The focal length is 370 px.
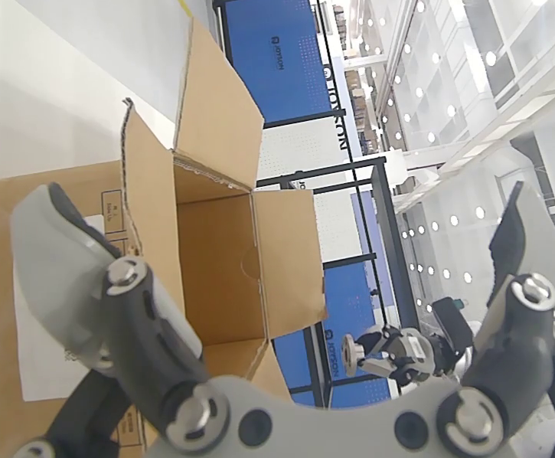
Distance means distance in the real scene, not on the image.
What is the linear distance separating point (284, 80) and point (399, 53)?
2878mm

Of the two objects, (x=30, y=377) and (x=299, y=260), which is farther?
(x=299, y=260)

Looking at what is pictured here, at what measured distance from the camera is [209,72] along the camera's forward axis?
12.48 inches

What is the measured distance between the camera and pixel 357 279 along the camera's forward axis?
3.24 metres

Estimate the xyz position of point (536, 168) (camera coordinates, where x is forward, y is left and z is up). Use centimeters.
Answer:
(493.0, -388.4, 85.1)

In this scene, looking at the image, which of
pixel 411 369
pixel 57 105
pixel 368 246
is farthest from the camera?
pixel 368 246

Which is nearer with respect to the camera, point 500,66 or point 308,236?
point 308,236

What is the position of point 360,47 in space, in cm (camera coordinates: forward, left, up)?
(510.2, -121.6, 272.5)

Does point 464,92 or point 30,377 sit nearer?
point 30,377

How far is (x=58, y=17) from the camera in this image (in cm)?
141.1

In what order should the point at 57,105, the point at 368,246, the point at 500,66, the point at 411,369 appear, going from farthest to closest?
the point at 500,66 > the point at 368,246 > the point at 411,369 > the point at 57,105

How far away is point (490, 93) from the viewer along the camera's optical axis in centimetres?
487.3

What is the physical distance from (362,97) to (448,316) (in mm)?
5341

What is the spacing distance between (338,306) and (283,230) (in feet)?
9.09

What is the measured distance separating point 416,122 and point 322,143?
2.99 m

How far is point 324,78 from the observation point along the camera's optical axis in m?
3.30

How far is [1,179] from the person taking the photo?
31.0 cm

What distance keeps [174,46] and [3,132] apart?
2.55m

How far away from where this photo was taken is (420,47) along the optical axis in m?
5.18

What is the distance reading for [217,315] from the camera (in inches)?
23.34

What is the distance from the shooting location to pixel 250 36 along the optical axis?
11.339 feet

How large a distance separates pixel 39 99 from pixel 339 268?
303.0cm

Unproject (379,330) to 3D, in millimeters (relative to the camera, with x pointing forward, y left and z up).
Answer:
(567, -154, -154)
